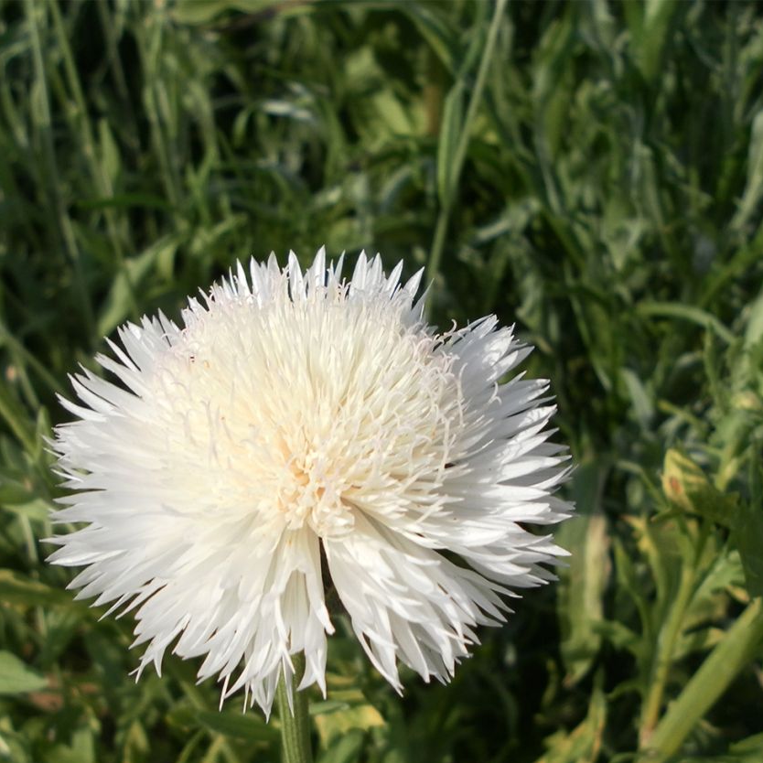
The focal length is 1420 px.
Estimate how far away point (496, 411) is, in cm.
18.2
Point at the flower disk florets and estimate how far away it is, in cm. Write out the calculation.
Location: (306, 477)
Endpoints: (70, 484), (564, 469)
Size in the image = √((564 − 70)² + (484 − 469)²) = 494 px
True size ≈ 6.1 cm
Depth = focal length × true size ÷ size in the image = 1420 × 6.1 ÷ 494 = 17.5 cm
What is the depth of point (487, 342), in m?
0.188
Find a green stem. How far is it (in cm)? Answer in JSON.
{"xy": [706, 687], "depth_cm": 20.9}
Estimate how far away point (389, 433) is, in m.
0.175
